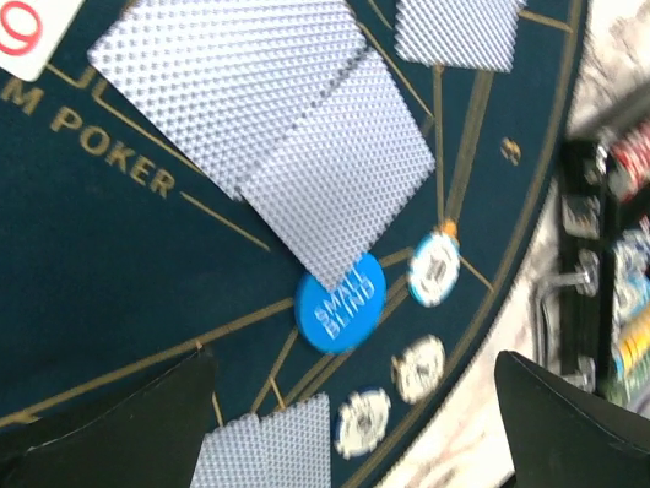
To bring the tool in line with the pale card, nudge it left.
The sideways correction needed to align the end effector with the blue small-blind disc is 1.2 centimetres left.
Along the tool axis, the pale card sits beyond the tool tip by 5.5 centimetres.
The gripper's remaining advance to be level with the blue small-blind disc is 5.6 centimetres.
